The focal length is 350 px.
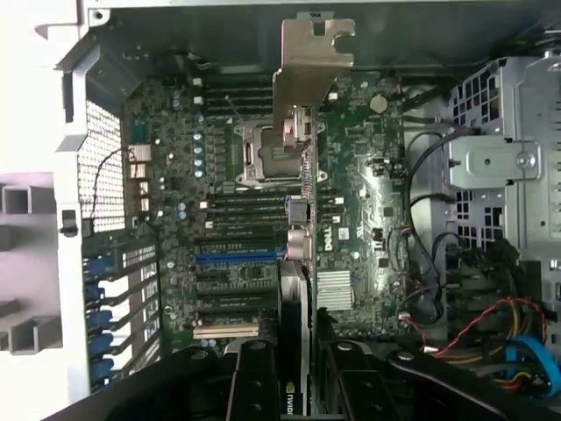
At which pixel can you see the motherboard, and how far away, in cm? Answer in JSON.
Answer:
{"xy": [367, 175], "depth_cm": 39.4}

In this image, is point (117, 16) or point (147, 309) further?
point (147, 309)

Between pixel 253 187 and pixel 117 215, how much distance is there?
0.471 feet

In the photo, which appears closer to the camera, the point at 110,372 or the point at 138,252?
the point at 110,372

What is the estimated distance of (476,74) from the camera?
0.361 meters

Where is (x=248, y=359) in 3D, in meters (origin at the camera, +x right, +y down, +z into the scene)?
(-0.009, 0.041, 0.098)

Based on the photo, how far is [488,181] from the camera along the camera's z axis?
31.8 cm

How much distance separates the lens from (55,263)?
15.80 inches

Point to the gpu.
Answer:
(308, 82)

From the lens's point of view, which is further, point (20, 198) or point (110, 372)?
point (20, 198)

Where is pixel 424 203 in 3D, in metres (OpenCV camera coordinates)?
(0.173, -0.013, 0.410)

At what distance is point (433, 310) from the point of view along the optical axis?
1.279 ft

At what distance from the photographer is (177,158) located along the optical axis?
1.270 feet

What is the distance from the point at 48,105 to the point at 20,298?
0.229m

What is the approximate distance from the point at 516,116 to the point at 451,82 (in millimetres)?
104

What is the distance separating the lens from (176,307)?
1.284 ft

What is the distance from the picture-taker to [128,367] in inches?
11.68

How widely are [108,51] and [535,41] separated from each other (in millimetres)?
371

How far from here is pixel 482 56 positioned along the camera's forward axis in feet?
1.211
